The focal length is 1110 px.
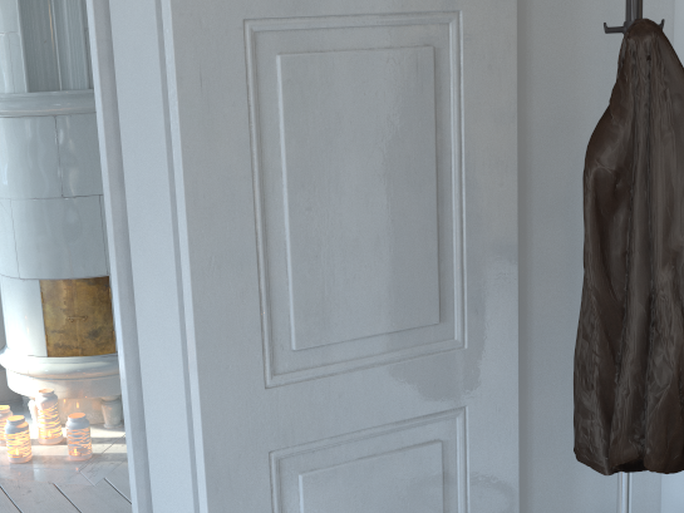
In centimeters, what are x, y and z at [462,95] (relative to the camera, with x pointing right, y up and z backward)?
(21, 28, -200)

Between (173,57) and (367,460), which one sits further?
(367,460)

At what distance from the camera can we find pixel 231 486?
1.86 metres

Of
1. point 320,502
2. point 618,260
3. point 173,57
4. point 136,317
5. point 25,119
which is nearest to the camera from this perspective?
point 173,57

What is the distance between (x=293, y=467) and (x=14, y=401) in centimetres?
318

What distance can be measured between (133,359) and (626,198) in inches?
37.5

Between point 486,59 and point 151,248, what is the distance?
68cm

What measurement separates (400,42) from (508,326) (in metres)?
0.58

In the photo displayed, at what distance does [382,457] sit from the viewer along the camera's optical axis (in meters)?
2.01

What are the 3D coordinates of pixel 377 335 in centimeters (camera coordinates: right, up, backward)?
(6, -14, -198)

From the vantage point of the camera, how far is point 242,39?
1765mm

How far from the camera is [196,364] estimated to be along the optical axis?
5.89 feet

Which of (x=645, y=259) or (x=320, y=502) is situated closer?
(x=645, y=259)

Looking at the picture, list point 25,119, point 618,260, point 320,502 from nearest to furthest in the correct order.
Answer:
point 618,260
point 320,502
point 25,119

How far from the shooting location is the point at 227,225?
1.79 metres

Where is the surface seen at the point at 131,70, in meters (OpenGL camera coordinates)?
(-0.36, 0.32, -1.90)

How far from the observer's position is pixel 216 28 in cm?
174

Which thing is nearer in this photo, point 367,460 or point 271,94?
point 271,94

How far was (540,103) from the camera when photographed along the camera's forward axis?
2198mm

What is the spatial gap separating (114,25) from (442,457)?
0.98 metres

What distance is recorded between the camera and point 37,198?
4.21 meters

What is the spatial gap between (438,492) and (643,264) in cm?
60

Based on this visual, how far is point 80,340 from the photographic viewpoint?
4312 millimetres
